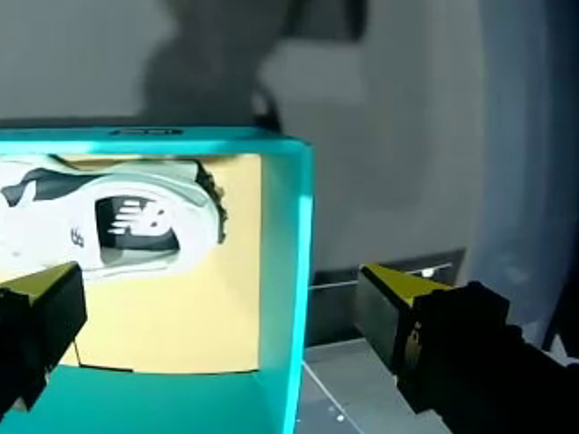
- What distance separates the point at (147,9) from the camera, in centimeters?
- About 30.0 cm
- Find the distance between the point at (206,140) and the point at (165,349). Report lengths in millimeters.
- About 281 mm
